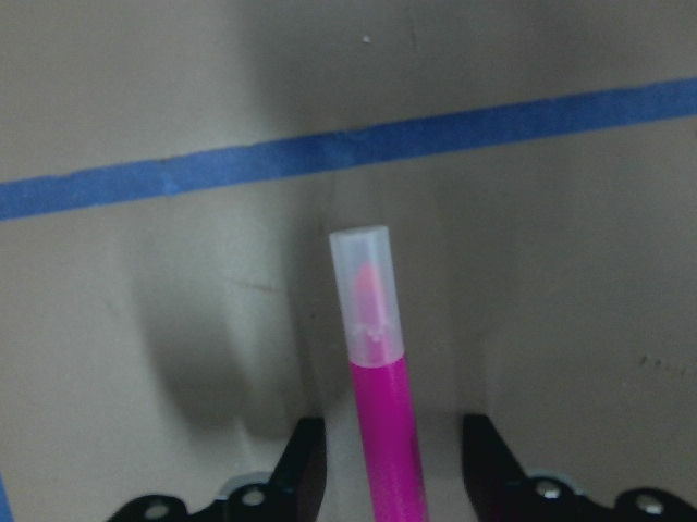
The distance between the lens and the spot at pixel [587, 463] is 0.154 m.
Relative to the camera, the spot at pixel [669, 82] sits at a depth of 0.136 m.
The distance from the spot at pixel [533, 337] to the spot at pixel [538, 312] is 0.008 m.
